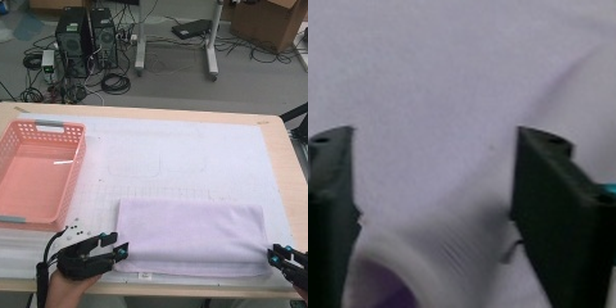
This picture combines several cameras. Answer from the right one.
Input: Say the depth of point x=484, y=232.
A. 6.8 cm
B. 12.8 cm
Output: B. 12.8 cm
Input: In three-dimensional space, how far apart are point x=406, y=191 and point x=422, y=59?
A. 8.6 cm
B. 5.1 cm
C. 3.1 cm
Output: A. 8.6 cm
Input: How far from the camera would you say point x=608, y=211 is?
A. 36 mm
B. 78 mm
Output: B. 78 mm
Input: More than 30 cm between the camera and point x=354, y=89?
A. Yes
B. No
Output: B. No
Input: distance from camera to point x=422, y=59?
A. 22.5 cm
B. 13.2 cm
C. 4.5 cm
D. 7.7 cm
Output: A. 22.5 cm
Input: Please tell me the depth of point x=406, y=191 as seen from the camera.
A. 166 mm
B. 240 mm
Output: A. 166 mm
